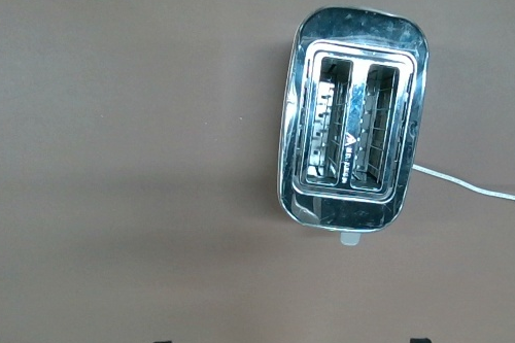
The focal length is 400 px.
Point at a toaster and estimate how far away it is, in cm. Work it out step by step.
Pixel: (352, 117)
Endpoints: (335, 230), (366, 11)
Size in pixels = √((366 − 335)² + (230 − 11)²) = 221 px
Real size ≈ 24.5 cm
Distance = focal length × real size / size in pixels = 400 × 24.5 / 221 = 44.3 cm
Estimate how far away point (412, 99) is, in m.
0.449
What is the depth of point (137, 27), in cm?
58.2
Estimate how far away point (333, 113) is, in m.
0.496
